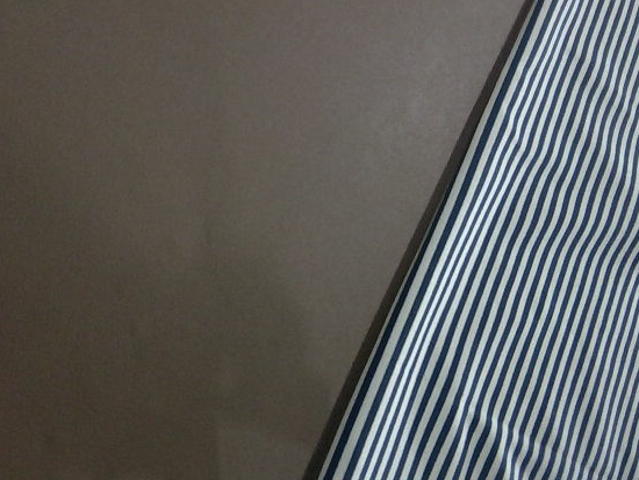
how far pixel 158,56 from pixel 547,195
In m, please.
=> 0.173
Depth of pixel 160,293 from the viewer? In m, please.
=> 0.177
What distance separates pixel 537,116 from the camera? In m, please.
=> 0.245
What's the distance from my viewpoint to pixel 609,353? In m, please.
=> 0.245
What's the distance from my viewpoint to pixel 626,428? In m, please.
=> 0.245
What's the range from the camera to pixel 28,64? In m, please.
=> 0.170
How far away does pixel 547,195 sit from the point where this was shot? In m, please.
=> 0.243
